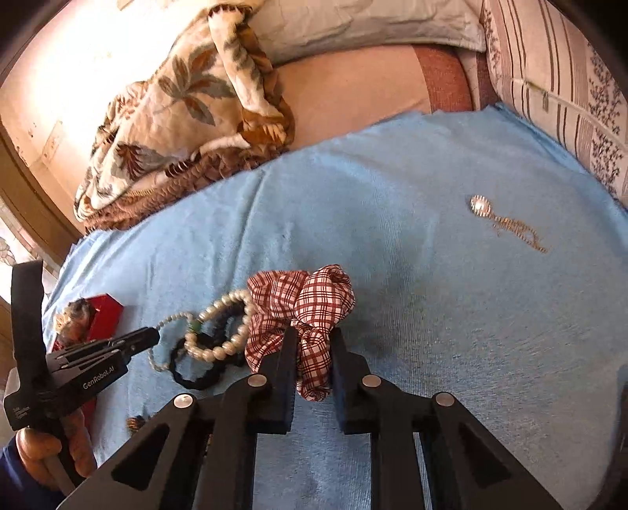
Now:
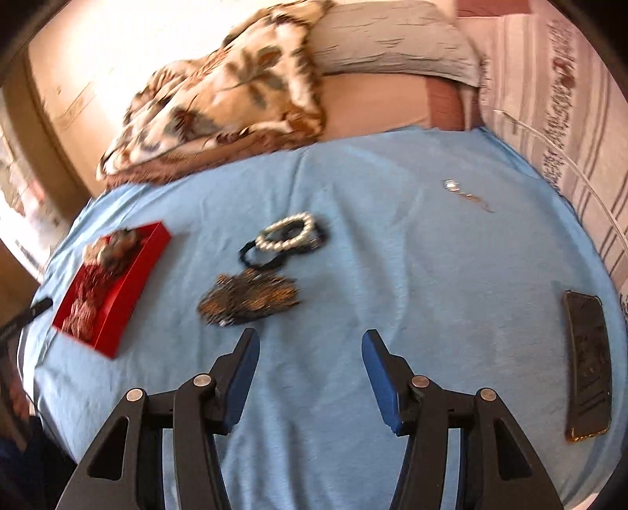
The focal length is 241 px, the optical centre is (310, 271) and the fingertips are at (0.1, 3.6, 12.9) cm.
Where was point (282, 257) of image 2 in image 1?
[218, 368]
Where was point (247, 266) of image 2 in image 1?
[176, 381]
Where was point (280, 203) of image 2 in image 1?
[224, 265]
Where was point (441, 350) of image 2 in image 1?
out of view
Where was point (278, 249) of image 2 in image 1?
[209, 358]
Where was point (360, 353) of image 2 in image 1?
out of view
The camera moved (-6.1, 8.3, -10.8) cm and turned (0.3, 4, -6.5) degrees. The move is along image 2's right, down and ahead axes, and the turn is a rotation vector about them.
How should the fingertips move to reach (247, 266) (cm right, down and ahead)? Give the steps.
In image 1: (176, 381)
Lens distortion: too large to triangulate
Estimated depth ≈ 26.5 cm
Right of the camera ≈ -7.1 cm
Down from the camera ≈ -0.6 cm
From the fingertips = (right, down, depth) - fingertips = (-7.1, -0.6, 26.5) - (0.1, 3.6, 12.9) = (-7.2, -4.2, 13.6) cm
Between the fingers? no
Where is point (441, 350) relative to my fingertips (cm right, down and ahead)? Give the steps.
In image 1: out of view, so can't triangulate
Estimated depth ≈ 16.6 cm
Right of the camera ≈ 10.6 cm
Down from the camera ≈ 6.4 cm
From the fingertips = (right, down, depth) - fingertips = (10.6, 6.4, 16.6) - (0.1, 3.6, 12.9) = (10.5, 2.8, 3.7) cm
Between the fingers? no
